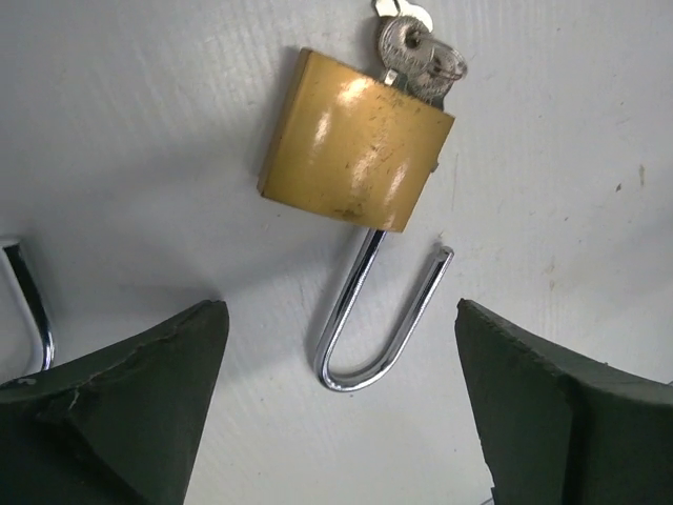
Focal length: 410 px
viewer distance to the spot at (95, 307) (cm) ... 13.4
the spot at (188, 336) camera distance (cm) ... 11.4
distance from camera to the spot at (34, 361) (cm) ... 13.2
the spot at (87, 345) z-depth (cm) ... 13.9
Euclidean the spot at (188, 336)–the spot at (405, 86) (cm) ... 10.1
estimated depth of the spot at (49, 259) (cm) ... 12.2
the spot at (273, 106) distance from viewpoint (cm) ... 12.8
